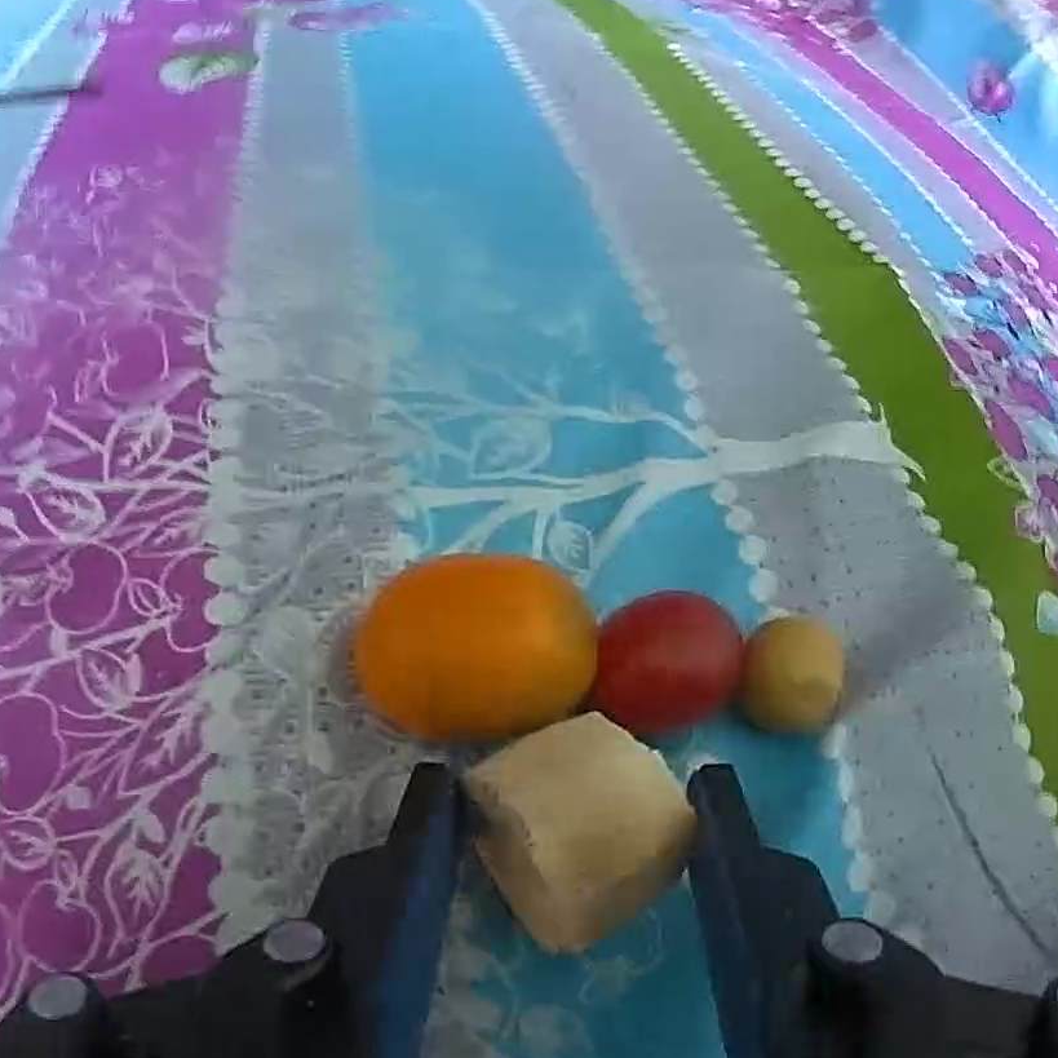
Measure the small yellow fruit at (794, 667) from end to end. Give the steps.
Physical size ≈ 2.3 cm
Endpoints: (788, 734), (799, 615)
Apparent size = √((799 − 788)² + (734 − 615)²) = 120 px
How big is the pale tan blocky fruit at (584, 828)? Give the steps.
Physical size ≈ 3.0 cm
Endpoints: (524, 737), (639, 912)
Apparent size = √((639 − 524)² + (912 − 737)²) = 209 px
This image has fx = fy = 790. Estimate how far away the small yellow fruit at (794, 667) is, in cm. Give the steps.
Depth = focal length × physical size ÷ apparent size = 790 × 2.3 ÷ 120 = 15.1 cm
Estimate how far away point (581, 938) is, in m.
0.11
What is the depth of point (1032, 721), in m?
0.16
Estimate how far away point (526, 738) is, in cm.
11.6
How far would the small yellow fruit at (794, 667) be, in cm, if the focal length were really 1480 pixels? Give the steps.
Depth = focal length × physical size ÷ apparent size = 1480 × 2.3 ÷ 120 = 28.4 cm
